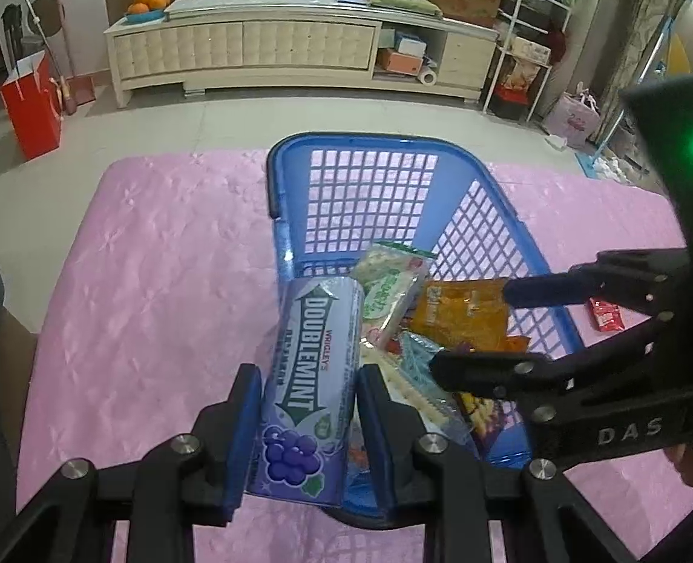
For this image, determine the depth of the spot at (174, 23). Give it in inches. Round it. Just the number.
42
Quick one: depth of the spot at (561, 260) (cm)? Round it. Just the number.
43
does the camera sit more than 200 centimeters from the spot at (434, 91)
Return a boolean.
false
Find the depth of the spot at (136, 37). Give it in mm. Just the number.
1051
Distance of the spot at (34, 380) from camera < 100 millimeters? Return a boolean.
false
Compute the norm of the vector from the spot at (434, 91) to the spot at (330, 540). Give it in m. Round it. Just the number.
1.78
